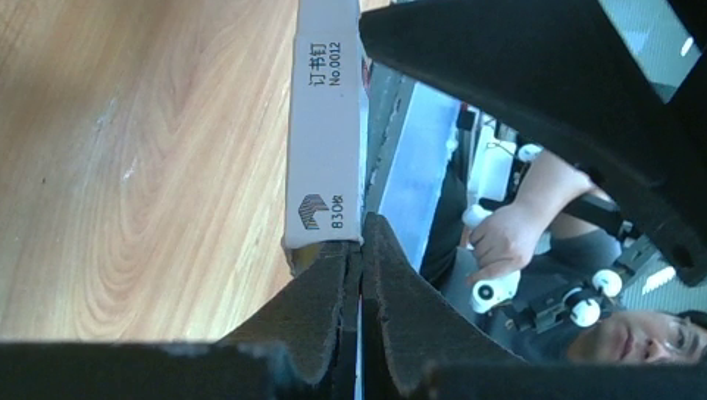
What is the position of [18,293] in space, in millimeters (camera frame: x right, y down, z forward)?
(-65, 18, 125)

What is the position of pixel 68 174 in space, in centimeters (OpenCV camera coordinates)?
(-5.8, -0.5, 13.0)

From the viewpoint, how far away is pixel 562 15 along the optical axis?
0.189 metres

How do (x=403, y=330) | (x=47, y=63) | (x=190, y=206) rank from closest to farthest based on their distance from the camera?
(x=403, y=330), (x=47, y=63), (x=190, y=206)

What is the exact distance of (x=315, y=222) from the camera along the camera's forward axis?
0.413 feet

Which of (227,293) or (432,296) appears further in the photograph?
(227,293)

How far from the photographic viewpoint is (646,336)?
3.423 ft

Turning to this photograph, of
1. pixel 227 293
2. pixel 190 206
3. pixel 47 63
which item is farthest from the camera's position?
pixel 227 293

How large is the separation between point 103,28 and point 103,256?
53 mm

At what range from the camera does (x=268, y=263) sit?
26.7cm

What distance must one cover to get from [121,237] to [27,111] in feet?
0.158

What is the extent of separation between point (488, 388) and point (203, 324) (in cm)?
19.6

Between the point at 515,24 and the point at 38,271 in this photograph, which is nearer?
the point at 38,271

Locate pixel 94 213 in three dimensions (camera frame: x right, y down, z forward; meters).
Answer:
(-0.057, 0.003, 0.142)

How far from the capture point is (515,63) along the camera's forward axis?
7.06 inches

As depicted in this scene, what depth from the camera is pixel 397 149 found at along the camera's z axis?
47.6 cm

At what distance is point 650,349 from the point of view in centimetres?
104.0

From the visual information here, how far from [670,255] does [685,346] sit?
39.38 inches

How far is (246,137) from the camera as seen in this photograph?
21.3cm

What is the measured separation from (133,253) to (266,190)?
0.285ft

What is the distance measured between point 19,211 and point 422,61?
0.358 ft

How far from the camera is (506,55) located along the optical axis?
0.181m
